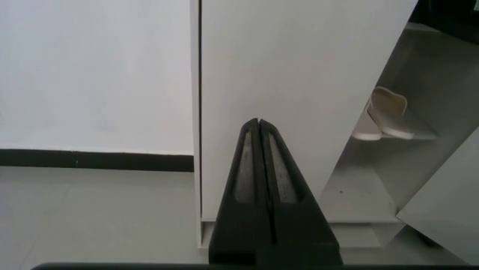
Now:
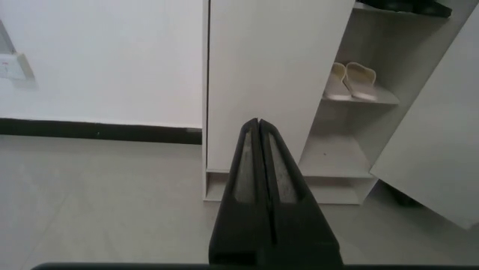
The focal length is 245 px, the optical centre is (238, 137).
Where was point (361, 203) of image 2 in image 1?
[382, 247]
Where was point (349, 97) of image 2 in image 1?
[379, 136]
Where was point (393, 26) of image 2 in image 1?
[428, 41]
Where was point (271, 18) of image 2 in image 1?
[285, 45]
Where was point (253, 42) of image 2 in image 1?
[259, 77]
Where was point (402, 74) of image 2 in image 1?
[442, 103]
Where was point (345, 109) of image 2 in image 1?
hidden
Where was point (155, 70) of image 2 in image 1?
[139, 92]
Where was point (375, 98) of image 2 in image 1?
[409, 134]
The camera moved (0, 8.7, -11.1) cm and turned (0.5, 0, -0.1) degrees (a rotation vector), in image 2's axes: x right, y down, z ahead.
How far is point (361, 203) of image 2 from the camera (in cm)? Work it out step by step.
In image 1: (382, 247)
Lens distortion: small
With the camera's turn undone = (382, 247) rotated by (-0.5, 0, 0.1) degrees = (382, 250)
Parallax in y = 250 - 203 = 47 px
Pixels from centre = 250 - 137 = 113 px
Depth = (focal length × move down - pixels from centre × move ahead) / parallax = (245 × 8.7 - 113 × (-11.1)) / 47 = (2131.5 - (-1254.3)) / 47 = 3385.8 / 47 = 72.0 cm
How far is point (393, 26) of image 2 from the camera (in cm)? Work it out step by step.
In image 1: (428, 41)
Lens distortion: small
With the camera's turn undone = (428, 41) rotated by (-0.5, 0, 0.1) degrees = (428, 44)
Parallax in x = 428 - 393 = 35 px
Pixels from centre = 428 - 238 = 190 px
Depth = (focal length × move right - pixels from centre × move ahead) / parallax = (245 × 0 - 190 × (-11.1)) / 35 = (0 - (-2109)) / 35 = 2109 / 35 = 60.3 cm
